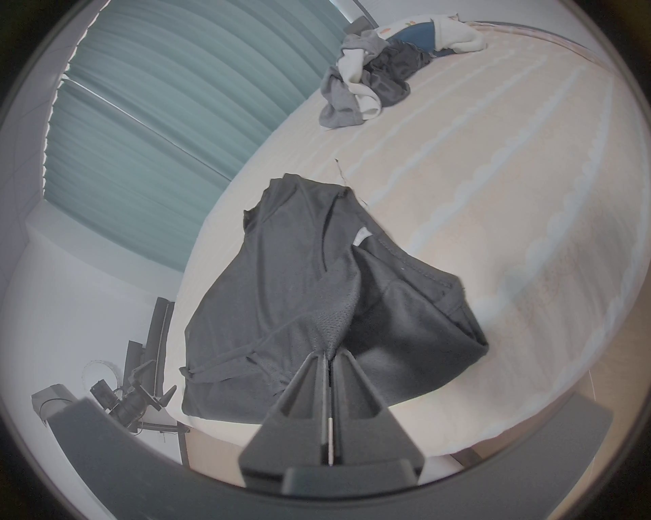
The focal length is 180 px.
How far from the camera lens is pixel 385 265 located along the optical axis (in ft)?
0.44

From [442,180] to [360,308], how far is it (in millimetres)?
141

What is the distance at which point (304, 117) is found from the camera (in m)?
0.61

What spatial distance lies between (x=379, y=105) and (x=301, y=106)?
953 mm

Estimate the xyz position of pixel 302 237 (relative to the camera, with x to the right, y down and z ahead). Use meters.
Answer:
(-0.032, -0.031, 0.240)

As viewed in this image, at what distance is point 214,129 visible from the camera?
1.09 metres

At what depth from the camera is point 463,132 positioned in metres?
0.14

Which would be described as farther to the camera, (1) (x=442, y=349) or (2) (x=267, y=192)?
(2) (x=267, y=192)

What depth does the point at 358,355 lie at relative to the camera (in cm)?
12.1

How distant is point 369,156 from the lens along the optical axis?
22.6 centimetres

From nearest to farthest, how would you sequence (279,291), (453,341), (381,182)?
(453,341), (381,182), (279,291)

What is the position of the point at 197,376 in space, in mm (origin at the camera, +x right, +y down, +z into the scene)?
(-279, 253, 286)

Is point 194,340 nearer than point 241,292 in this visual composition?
No

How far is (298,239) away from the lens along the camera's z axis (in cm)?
24.3

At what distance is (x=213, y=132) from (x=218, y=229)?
1112mm

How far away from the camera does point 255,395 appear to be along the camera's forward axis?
6.71 inches

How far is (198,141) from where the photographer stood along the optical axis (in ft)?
3.65

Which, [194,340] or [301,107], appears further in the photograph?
[301,107]

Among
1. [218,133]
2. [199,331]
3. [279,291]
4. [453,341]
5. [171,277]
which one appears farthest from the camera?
[171,277]

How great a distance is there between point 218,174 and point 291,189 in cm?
155.4

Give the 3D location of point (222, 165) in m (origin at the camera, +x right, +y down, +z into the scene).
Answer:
(-0.929, -0.859, 1.332)

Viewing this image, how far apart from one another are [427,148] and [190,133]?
1.79 metres

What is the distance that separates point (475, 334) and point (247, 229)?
16.24 inches
